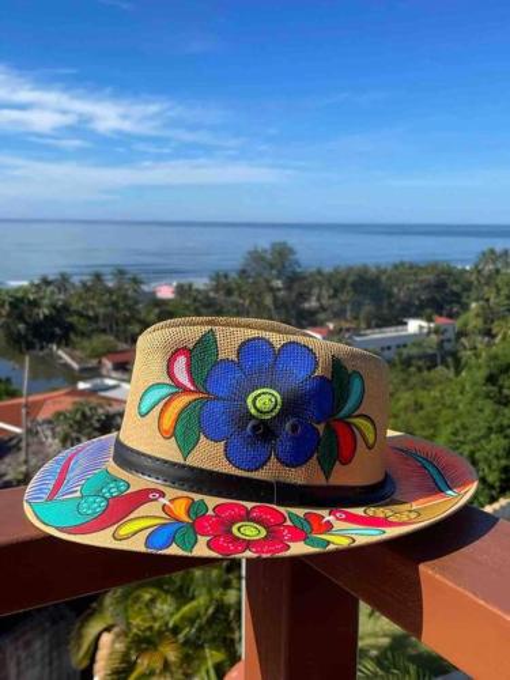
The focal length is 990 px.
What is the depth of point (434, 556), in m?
0.698
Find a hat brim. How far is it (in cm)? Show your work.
Position in the image: (237, 522)
Endpoints: (29, 510), (465, 502)
Apparent size = sqrt((465 - 29)**2 + (510 - 502)**2) = 436 px
Real size ~ 32.0 cm
Distance from the camera = focal length * real size / apparent size = 990 * 32.0 / 436 = 72.7 cm
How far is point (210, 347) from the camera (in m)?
0.741
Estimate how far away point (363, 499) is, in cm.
75.8
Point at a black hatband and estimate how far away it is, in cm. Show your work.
Position in the image: (246, 483)
Endpoints: (113, 461), (388, 497)
Apparent size = sqrt((388 - 113)**2 + (497 - 461)**2) = 277 px
Real size ~ 20.7 cm
Distance from the camera = focal length * real size / apparent size = 990 * 20.7 / 277 = 74.0 cm
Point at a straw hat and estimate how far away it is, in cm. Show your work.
Position in the image: (249, 452)
Endpoints: (33, 480), (457, 456)
Apparent size = sqrt((457 - 33)**2 + (480 - 456)**2) = 425 px
Real size ~ 31.8 cm
Distance from the camera = focal length * real size / apparent size = 990 * 31.8 / 425 = 74.1 cm
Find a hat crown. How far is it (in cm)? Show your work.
Position in the image: (259, 401)
Endpoints: (133, 380), (386, 423)
Apparent size = sqrt((386 - 133)**2 + (423 - 380)**2) = 257 px
Real size ~ 19.3 cm
Distance from the camera = focal length * real size / apparent size = 990 * 19.3 / 257 = 74.3 cm
